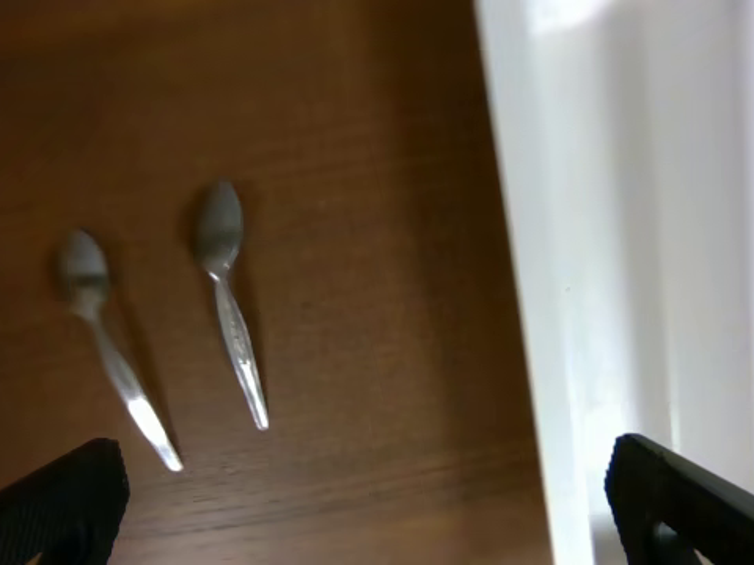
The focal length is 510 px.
- range to the metal spoon @ (84, 266) from gripper tips: 222 millimetres
